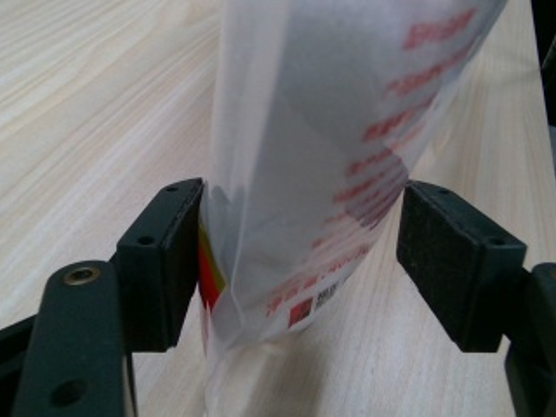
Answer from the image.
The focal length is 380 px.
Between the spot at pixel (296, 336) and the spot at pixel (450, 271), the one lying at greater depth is the spot at pixel (296, 336).
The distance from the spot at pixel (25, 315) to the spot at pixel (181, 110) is twelve centimetres.
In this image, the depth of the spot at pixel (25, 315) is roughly twelve centimetres.
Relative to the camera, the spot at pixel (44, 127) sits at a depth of seventeen centimetres.
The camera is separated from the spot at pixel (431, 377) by thirteen centimetres.
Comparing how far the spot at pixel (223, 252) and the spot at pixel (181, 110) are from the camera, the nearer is the spot at pixel (223, 252).
